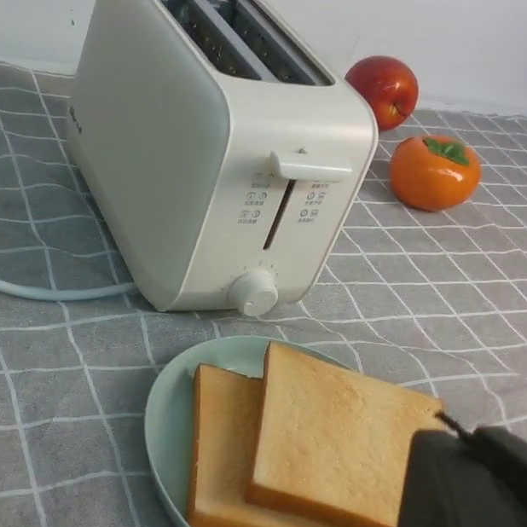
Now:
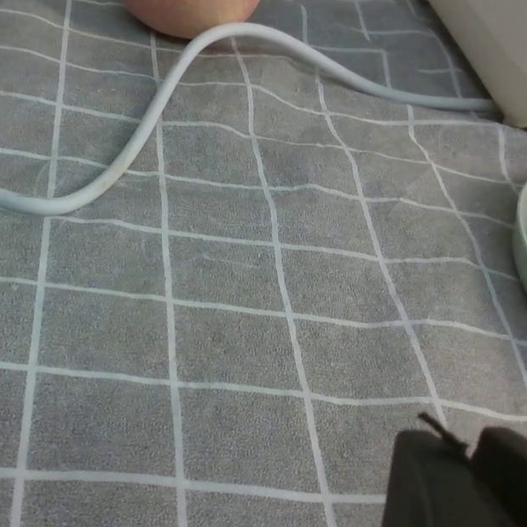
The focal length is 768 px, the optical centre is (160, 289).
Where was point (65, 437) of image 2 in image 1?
out of view
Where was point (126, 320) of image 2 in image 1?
out of view
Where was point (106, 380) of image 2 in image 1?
out of view
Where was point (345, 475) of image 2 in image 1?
out of view
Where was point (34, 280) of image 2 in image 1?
out of view
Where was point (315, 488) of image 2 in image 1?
out of view
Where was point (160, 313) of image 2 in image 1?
out of view
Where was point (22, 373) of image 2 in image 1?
out of view
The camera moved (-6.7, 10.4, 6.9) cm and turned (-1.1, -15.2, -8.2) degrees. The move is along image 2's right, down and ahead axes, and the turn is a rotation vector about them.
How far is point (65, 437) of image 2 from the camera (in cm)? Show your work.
Match in image 1: out of view, so can't triangulate
Estimated depth ≈ 22.3 cm
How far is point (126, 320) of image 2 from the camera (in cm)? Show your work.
Match in image 1: out of view, so can't triangulate
Estimated depth ≈ 26.4 cm
